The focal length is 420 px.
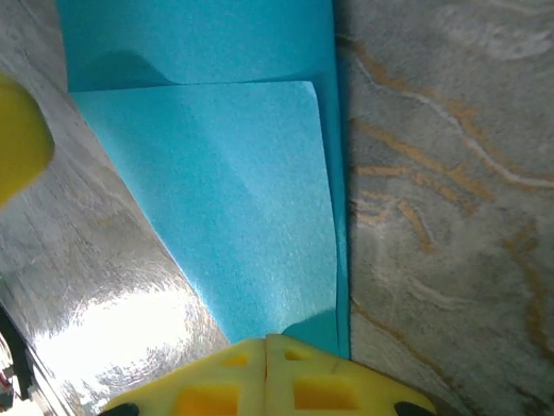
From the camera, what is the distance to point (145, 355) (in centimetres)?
15.1

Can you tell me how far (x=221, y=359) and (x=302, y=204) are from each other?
34 millimetres

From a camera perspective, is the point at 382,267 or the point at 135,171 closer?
the point at 382,267

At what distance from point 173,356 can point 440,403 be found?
0.297 feet

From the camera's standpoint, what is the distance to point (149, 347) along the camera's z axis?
14.6cm

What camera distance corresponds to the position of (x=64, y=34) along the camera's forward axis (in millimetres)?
122

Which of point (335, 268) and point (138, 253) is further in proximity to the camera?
point (138, 253)

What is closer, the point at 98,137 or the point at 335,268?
the point at 335,268

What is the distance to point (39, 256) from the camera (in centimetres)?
21.8

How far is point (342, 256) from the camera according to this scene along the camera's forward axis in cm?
7.3

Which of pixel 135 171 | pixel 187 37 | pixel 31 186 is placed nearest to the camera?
pixel 187 37

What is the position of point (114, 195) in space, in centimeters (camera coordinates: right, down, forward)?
(-5.3, -0.4, 13.2)

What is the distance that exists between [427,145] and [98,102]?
9.8 centimetres

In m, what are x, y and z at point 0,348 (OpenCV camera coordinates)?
(-0.249, 0.127, 0.364)

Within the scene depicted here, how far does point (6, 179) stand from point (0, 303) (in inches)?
13.86

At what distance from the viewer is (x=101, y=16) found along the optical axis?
4.11 inches

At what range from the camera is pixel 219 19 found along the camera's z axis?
0.076 meters

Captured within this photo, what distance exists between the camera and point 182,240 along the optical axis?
10.7cm

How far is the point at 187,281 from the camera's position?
11.4 centimetres

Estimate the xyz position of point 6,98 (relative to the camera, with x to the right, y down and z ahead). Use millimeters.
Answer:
(-48, -19, 71)

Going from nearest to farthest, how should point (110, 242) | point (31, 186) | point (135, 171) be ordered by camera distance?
1. point (135, 171)
2. point (110, 242)
3. point (31, 186)

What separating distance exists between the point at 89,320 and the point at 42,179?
67 mm

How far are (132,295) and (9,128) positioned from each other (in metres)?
0.085
